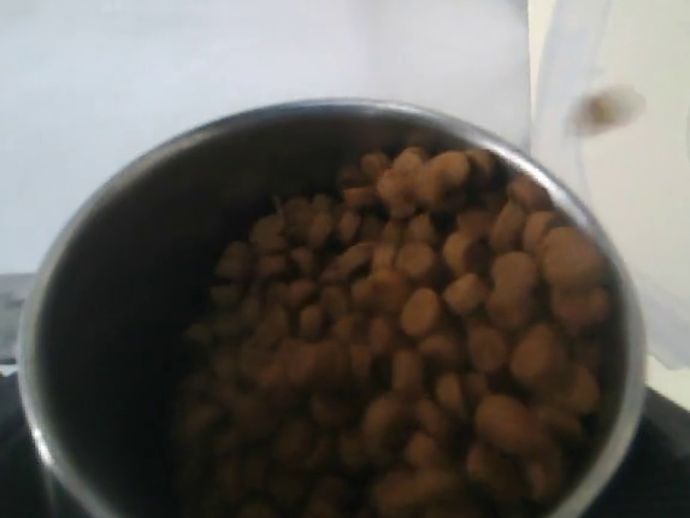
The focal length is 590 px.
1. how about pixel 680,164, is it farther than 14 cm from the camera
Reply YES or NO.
YES
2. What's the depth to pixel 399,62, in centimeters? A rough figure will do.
Estimated at 37 cm.
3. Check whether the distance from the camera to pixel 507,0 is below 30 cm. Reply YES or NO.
NO
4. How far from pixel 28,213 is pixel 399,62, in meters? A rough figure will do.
Estimated: 0.23 m.
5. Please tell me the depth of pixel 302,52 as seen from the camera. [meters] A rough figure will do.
Depth: 0.35 m.
